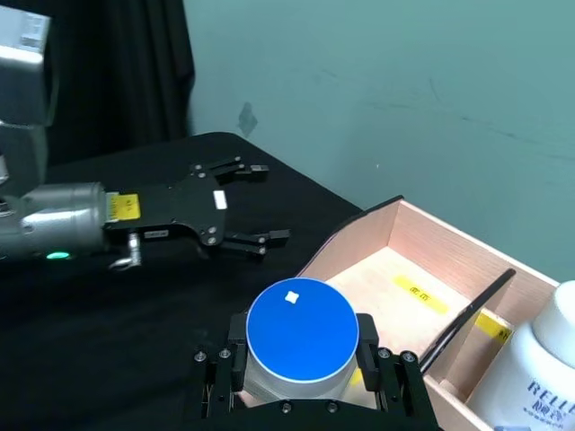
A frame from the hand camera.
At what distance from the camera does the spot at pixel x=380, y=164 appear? 51.4 cm
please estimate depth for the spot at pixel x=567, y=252 36.4 cm
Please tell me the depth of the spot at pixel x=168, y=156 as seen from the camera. 68.9 cm
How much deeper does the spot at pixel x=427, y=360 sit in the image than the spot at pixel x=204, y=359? 7.7 cm
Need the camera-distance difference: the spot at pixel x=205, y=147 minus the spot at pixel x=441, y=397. 52.3 cm
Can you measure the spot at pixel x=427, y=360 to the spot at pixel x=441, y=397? 2.1 cm
